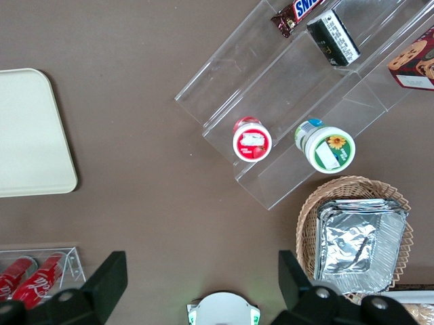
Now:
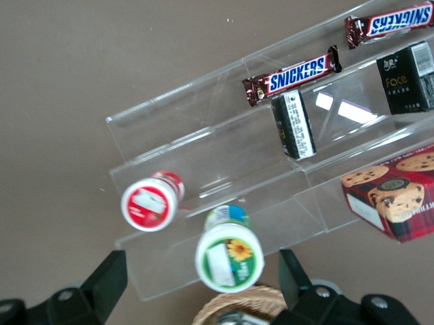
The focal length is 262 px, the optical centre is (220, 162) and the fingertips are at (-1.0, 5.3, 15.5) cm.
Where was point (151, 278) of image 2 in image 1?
[269, 192]
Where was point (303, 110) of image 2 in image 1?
[340, 24]
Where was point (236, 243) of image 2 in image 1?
[333, 138]
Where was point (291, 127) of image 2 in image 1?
[334, 42]
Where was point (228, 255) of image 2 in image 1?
[330, 147]
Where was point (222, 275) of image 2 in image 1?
[330, 162]
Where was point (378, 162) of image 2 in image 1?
[415, 39]
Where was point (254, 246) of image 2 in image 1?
[345, 135]
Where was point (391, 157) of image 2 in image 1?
[424, 31]
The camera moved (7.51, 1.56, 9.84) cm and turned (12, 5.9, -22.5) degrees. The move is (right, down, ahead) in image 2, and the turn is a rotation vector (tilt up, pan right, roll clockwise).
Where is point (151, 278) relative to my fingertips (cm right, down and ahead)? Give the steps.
In image 1: (269, 192)
Lens distortion: small
Corrected for the turn = (269, 192) rotated by (-12, -5.9, 22.5) degrees = (217, 260)
Disparity in x = 217 − 151 = 66 px
Pixels from centre = 217 − 220 = -3 px
Depth = (focal length × move right − pixels from centre × move ahead) / disparity = (262 × 7.51 − (-3) × 9.84) / 66 = (1967.62 − (-29.52)) / 66 = 1997.14 / 66 = 30.3 cm
Right of the camera = (x − centre x) × depth / focal length = (151 − 220) × 30.3 / 262 = -8.0 cm
Down from the camera = (y − centre y) × depth / focal length = (278 − 162) × 30.3 / 262 = 13.4 cm
Offset = (right, down, depth) − fingertips = (-8.0, 13.4, 30.3) − (-1.0, 5.3, 15.5) = (-7.0, 8.1, 14.8) cm
Between the fingers? no
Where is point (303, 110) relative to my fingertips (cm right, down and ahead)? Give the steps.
In image 1: (340, 24)
Lens distortion: small, but there's too little parallax to triangulate reliably
Depth ≈ 28.3 cm
Right of the camera = (x − centre x) × depth / focal length = (303 − 220) × 28.3 / 262 = 9.0 cm
Down from the camera = (y − centre y) × depth / focal length = (110 − 162) × 28.3 / 262 = -5.6 cm
Offset = (right, down, depth) − fingertips = (9.0, -5.6, 28.3) − (-1.0, 5.3, 15.5) = (10.0, -10.9, 12.8) cm
Between the fingers? no
